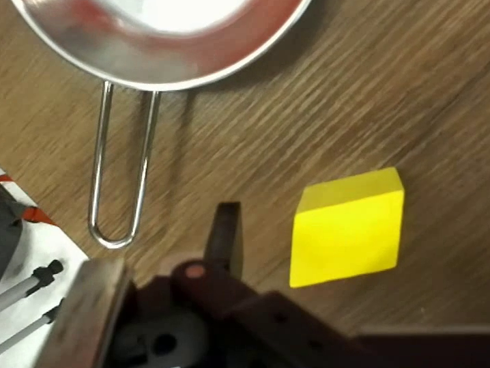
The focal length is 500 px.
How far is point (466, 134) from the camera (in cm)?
20.6
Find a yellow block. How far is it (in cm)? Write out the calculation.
Location: (349, 211)
Edge pixels: (292, 237), (401, 216)
Span in pixels = sqrt((401 - 292)^2 + (237 - 216)^2) = 111 px
True span ≈ 4.1 cm
Depth = focal length * true span / span in pixels = 500 * 4.1 / 111 = 18.5 cm
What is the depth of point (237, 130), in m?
0.221
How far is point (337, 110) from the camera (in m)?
0.213
